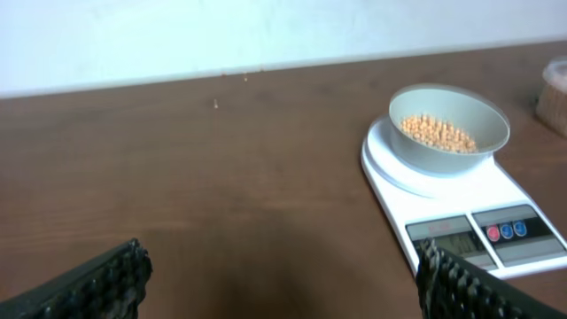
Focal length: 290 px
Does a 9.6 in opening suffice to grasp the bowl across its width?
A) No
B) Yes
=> B) Yes
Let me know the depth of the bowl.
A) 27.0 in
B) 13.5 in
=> B) 13.5 in
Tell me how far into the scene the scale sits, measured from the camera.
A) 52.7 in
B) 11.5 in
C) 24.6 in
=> B) 11.5 in
